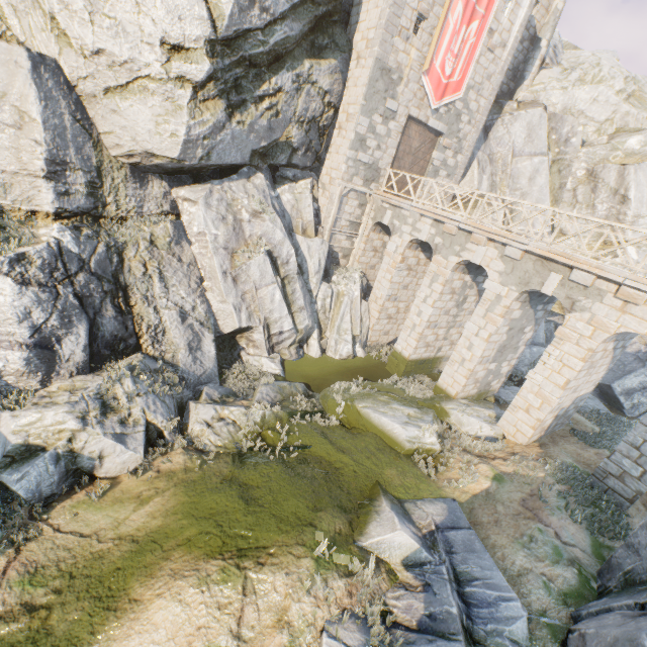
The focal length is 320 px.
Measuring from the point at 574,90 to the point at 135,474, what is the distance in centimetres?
3417

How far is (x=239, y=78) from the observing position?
40.9 feet

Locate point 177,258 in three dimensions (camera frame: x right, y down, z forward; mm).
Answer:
(-5824, -2600, 12898)

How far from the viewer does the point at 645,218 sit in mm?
21469

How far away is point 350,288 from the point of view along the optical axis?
1809 centimetres

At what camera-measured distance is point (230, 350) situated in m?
14.5

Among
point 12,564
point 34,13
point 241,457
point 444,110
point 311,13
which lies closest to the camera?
point 12,564

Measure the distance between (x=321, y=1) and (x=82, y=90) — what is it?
10.4m

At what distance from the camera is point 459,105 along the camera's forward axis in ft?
59.7

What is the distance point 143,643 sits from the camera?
18.3 feet

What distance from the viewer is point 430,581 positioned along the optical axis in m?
6.96

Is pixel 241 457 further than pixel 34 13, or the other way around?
pixel 34 13

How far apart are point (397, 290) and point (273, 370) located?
8.16m

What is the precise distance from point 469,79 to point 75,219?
66.3 ft

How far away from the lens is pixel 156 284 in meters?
12.2

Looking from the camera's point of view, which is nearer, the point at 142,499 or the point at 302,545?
the point at 302,545

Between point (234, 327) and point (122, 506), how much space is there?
24.3 ft

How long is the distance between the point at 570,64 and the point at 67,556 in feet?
126

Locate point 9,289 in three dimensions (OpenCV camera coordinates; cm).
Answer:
(-840, -91, 866)

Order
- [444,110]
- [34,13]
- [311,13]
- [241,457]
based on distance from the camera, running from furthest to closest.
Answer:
[444,110] > [311,13] > [34,13] > [241,457]

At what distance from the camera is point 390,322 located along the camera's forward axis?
1908 cm

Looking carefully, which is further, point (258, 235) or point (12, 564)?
point (258, 235)

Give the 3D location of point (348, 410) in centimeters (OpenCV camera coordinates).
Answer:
(92, 323, 1196)
